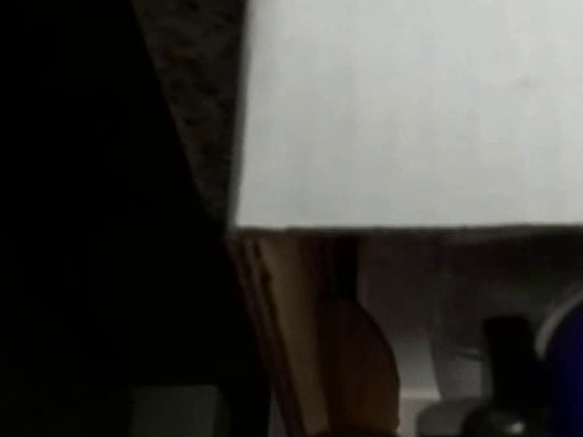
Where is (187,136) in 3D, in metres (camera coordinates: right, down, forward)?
(-0.057, -0.045, 0.569)

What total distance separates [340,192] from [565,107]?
38 millimetres

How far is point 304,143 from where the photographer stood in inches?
6.05

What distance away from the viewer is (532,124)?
150 mm

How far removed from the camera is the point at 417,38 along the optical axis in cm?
16.2

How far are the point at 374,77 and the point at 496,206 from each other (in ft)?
0.10

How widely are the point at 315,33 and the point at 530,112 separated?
39 millimetres

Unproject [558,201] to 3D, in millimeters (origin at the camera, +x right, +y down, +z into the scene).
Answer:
(40, -3, 143)

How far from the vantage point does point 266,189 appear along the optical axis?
150 mm

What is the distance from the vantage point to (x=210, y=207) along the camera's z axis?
62.7 centimetres

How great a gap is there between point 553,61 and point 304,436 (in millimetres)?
105

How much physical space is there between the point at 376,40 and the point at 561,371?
6.3 centimetres

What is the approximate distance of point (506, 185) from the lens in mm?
145

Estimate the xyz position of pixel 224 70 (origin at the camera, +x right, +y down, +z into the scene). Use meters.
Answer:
(-0.033, -0.075, 0.516)

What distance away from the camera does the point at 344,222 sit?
14.5 cm

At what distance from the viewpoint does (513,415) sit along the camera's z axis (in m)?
0.13

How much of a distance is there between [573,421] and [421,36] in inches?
2.69

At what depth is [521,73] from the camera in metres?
0.15
